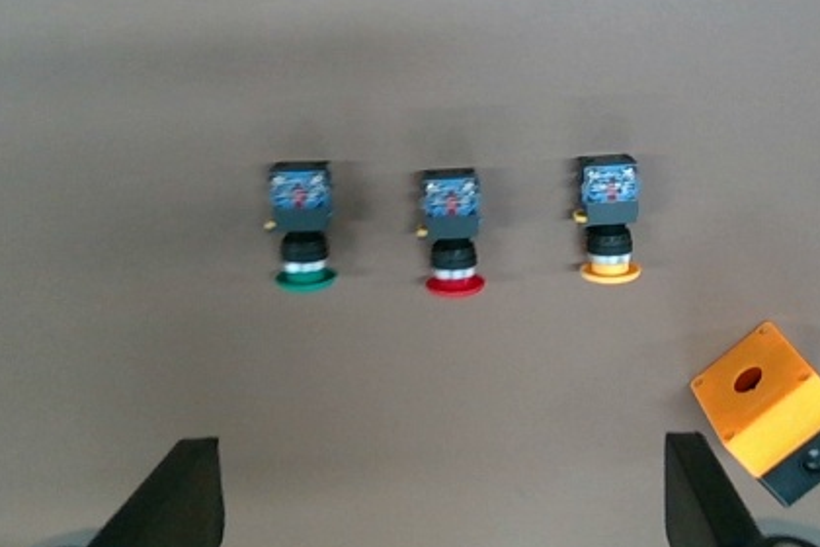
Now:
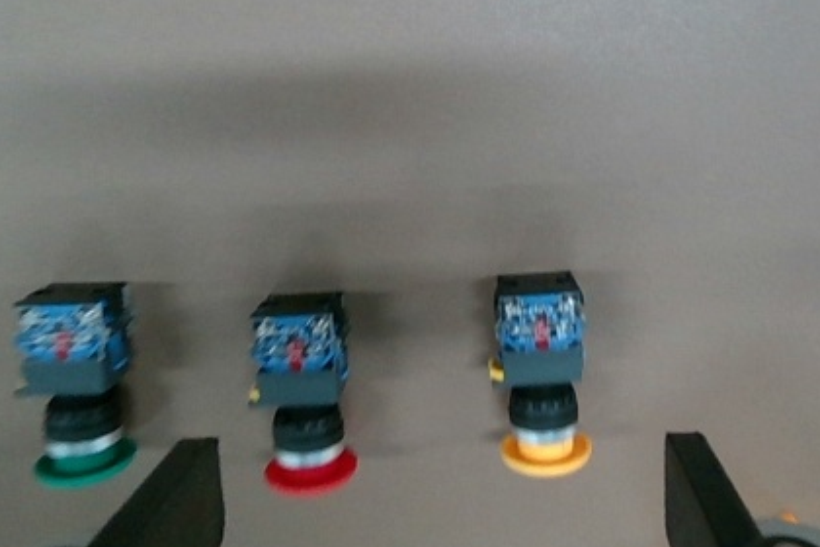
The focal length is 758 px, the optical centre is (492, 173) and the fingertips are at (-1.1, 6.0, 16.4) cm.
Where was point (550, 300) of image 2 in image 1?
[618, 168]
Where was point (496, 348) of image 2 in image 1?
[580, 203]
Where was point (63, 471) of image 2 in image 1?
[294, 281]
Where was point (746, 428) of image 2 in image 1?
[744, 264]
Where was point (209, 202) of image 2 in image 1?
[388, 106]
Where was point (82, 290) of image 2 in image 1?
[305, 164]
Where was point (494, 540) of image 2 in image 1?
[570, 336]
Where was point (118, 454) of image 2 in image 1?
[325, 275]
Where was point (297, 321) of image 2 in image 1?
[454, 182]
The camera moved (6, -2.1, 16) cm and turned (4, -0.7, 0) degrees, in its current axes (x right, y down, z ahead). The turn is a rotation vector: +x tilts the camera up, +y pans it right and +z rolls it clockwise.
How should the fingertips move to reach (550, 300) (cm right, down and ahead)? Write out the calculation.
Match in image 1: (618, 168)
Lens distortion: small
Without the rotation = (618, 168) rotated by (-4, 0.7, 0) degrees = (628, 221)
Shift in y = 221 − 300 = -79 px
Pixels from centre = 221 − 173 = 48 px
Depth = (focal length × move down − pixels from centre × move ahead) / shift = (758 × (-2.1) − 48 × 16) / (-79) = (-1591.8 − 768) / (-79) = -2359.8 / (-79) = 29.9 cm
Right of the camera = (x − centre x) × depth / focal length = (550 − 492) × 29.9 / 758 = 2.3 cm
Down from the camera = (y − centre y) × depth / focal length = (300 − 173) × 29.9 / 758 = 5.0 cm
From the fingertips = (right, down, depth) − fingertips = (2.3, 5.0, 29.9) − (-1.1, 6.0, 16.4) = (3.4, -1.0, 13.5) cm
If I closed now, would that point be between the fingertips? no
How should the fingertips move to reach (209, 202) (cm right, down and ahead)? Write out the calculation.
Match in image 1: (388, 106)
Lens distortion: small
Without the rotation = (388, 106) rotated by (-4, 0.7, 0) degrees = (398, 159)
Shift in x = 398 − 209 = 189 px
Pixels from centre = 398 − 492 = -94 px
Depth = (focal length × move right − pixels from centre × move ahead) / shift = (758 × 6 − (-94) × 16) / 189 = (4548 − (-1504)) / 189 = 6052 / 189 = 32.0 cm
Right of the camera = (x − centre x) × depth / focal length = (209 − 492) × 32.0 / 758 = -11.9 cm
Down from the camera = (y − centre y) × depth / focal length = (202 − 173) × 32.0 / 758 = 1.2 cm
From the fingertips = (right, down, depth) − fingertips = (-11.9, 1.2, 32.0) − (-1.1, 6.0, 16.4) = (-10.8, -4.8, 15.6) cm
If I closed now, would that point be between the fingertips? no
